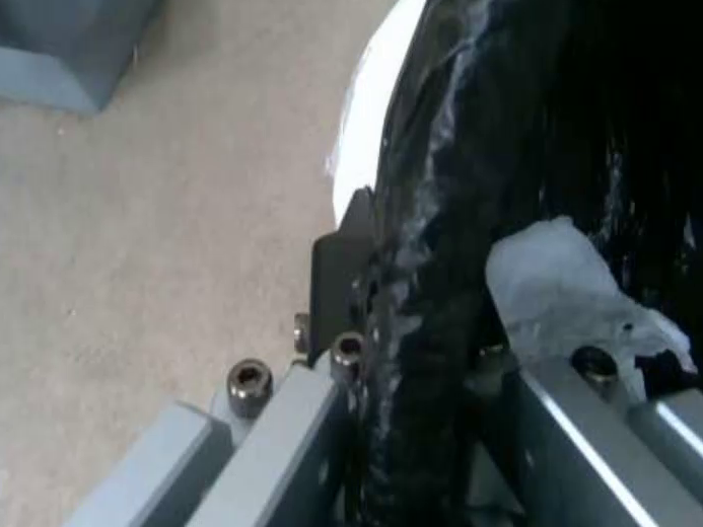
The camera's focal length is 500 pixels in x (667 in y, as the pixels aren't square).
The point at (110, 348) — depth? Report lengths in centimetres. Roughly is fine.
The distance between the lens and the point at (110, 348) is 51 cm.

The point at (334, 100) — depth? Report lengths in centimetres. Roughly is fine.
The distance between the lens and the point at (334, 100) is 55 cm.

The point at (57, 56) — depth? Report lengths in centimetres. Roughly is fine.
The distance between the lens and the point at (57, 56) is 52 cm.

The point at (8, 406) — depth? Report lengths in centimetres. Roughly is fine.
The distance between the lens and the point at (8, 406) is 52 cm.

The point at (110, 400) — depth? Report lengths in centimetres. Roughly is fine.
The distance between the lens and the point at (110, 400) is 49 cm.

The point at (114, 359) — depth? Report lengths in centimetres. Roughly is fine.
The distance between the lens and the point at (114, 359) is 51 cm.

